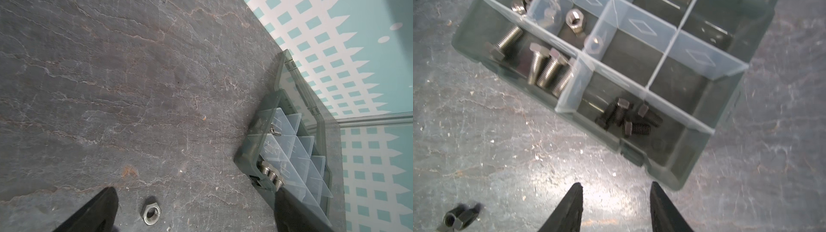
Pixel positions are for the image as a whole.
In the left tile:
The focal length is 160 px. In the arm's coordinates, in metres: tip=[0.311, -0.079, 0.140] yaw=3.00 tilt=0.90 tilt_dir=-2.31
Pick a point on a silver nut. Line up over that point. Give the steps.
Silver nut: at (150, 210)
Where the gripper would land: (131, 172)
Offset right in the picture ≈ 0.028 m
Offset up in the picture ≈ -0.045 m
Picture right, in the arm's axes = (cos(yaw), sin(yaw)) = (cos(3.00), sin(3.00)) = (-0.990, 0.141)
Picture up, in the arm's axes = (-sin(yaw), cos(yaw)) = (-0.141, -0.990)
Move = offset right · picture right + offset up · picture up = 0.028 · (-0.990, 0.141) + (-0.045) · (-0.141, -0.990) = (-0.021, 0.048) m
Target = tip + move = (0.311, -0.079) + (-0.021, 0.048) = (0.290, -0.031) m
Distance to move = √((-0.021)² + 0.048²) = 0.052 m
Lined up before moving (within 0.02 m)? 0.052 ≥ 0.02, so no
